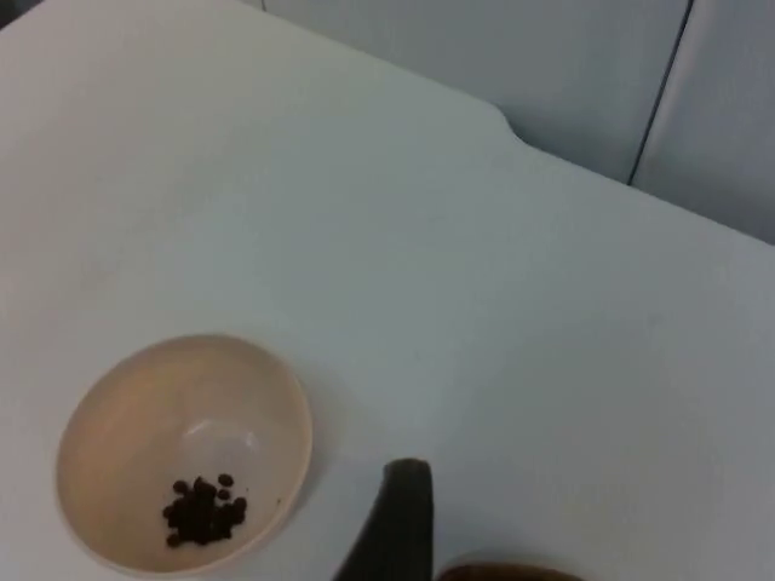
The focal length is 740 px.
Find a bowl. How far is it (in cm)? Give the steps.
Pixel: (181, 450)
Edge pixels: (133, 354), (233, 555)
Size in pixels = sqrt((233 - 133)**2 + (555 - 354)**2) = 225 px
True size ~ 13.5 cm
Distance from the camera = focal length * true size / size in pixels = 740 * 13.5 / 225 = 44.4 cm
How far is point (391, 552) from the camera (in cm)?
8.8
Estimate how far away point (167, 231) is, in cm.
59.2
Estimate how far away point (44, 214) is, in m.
0.606
